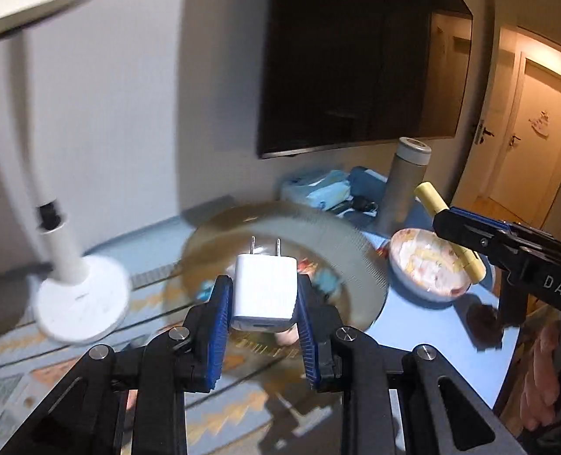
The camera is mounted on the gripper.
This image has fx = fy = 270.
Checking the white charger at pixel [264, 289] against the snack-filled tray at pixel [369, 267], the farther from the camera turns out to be the snack-filled tray.
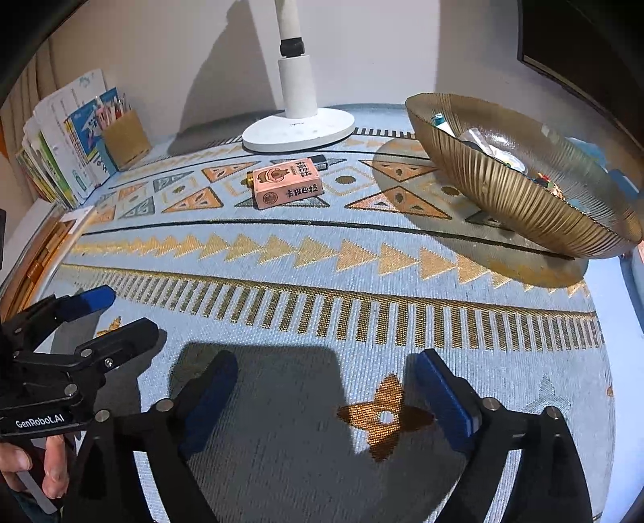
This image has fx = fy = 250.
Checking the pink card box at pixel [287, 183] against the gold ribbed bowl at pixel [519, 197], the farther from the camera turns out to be the pink card box.
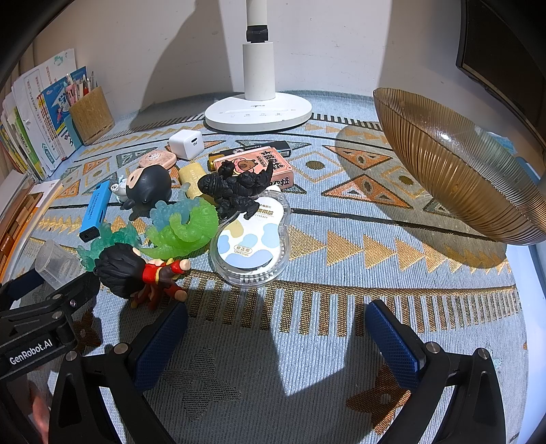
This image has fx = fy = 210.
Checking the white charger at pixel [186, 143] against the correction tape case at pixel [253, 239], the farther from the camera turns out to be the white charger.
